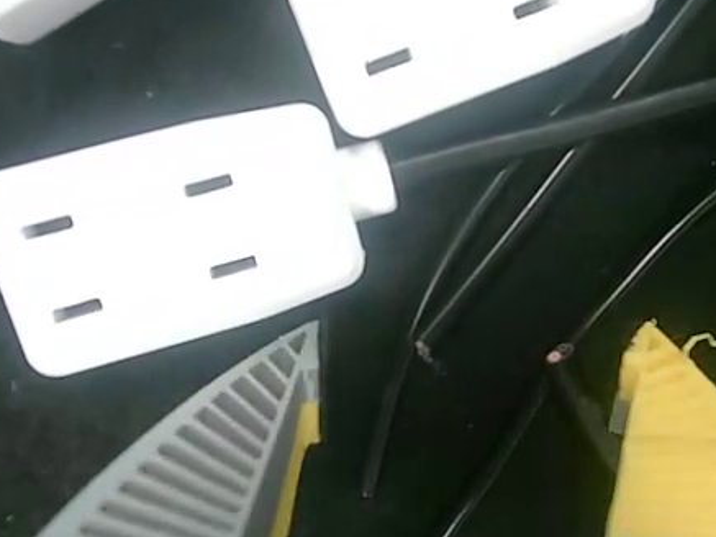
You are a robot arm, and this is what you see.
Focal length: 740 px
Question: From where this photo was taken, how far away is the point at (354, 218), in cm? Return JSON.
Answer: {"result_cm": 11.3}

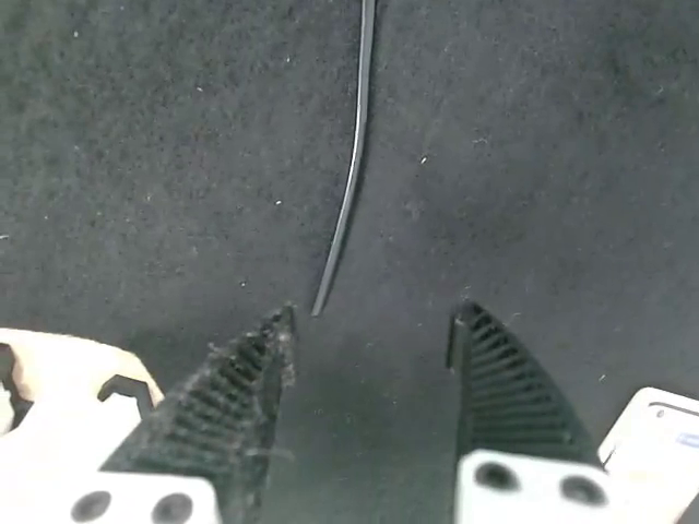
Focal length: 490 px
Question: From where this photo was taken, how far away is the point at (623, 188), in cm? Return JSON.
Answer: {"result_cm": 20.2}

